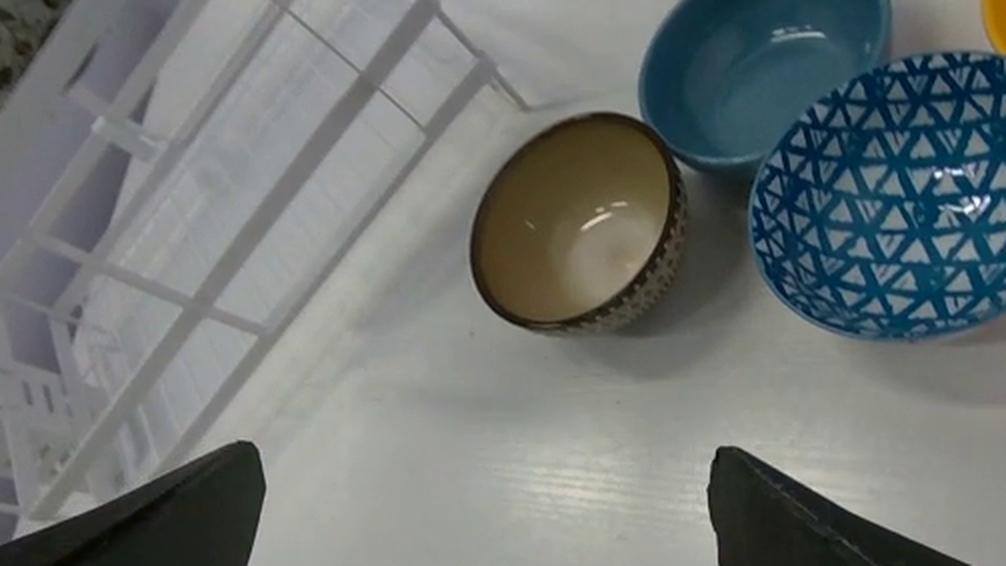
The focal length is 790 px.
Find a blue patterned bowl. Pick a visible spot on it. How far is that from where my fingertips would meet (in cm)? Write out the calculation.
Where the fingertips would meet: at (479, 466), depth ≈ 14.9 cm
Blue patterned bowl: at (935, 191), depth ≈ 32.6 cm
Forward = object depth − fingertip depth = 32.6 − 14.9 = 17.7 cm
Right of the fingertips ≈ 18.4 cm
Down from the fingertips ≈ -9.3 cm
Total distance = √(forward² + right² + down²) = √(17.7² + 18.4² + (-9.3)²) = 27.2 cm
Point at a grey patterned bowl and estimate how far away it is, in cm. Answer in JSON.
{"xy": [579, 237], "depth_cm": 42.3}
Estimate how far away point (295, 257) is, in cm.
59.1
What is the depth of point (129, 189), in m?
0.805
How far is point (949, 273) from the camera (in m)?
0.315
